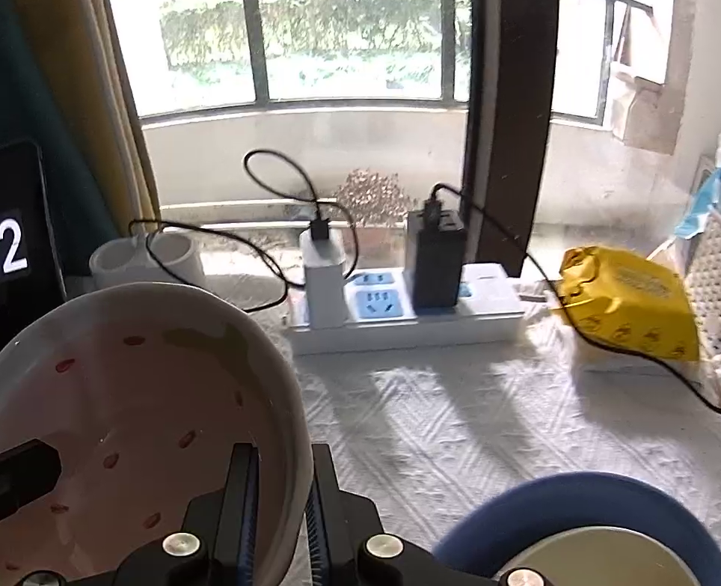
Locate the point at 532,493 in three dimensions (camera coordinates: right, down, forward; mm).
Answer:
(75, 81, 171)

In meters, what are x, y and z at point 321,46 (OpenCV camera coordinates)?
(-0.110, -0.952, 1.591)

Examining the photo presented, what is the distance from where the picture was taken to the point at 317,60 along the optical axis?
1629 mm

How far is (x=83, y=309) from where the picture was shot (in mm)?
130

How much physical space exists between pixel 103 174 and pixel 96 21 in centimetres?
13.1

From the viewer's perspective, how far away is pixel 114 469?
0.14 metres

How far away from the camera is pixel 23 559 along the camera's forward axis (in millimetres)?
97

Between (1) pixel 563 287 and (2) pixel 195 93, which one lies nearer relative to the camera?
(1) pixel 563 287

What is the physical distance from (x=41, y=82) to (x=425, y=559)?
1.224 feet

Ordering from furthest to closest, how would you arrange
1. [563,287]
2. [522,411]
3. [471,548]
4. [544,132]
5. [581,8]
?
[581,8] > [544,132] > [563,287] > [522,411] > [471,548]

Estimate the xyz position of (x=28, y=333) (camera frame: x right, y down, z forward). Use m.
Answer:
(-0.108, 0.011, 0.122)

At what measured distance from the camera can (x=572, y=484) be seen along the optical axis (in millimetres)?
174

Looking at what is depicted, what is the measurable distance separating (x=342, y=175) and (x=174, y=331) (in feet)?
5.72

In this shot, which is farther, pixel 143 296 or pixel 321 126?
pixel 321 126

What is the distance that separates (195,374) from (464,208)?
1.419 ft

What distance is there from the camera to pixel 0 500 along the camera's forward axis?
3.44 inches

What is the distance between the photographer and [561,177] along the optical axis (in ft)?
5.93

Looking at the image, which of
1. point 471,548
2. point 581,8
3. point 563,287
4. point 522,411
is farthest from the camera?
point 581,8

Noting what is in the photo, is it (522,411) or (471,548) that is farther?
(522,411)

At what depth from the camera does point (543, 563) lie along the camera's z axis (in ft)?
0.52

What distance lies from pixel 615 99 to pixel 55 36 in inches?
82.39

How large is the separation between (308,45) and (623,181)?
144.8 centimetres

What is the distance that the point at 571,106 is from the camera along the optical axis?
5.939 ft
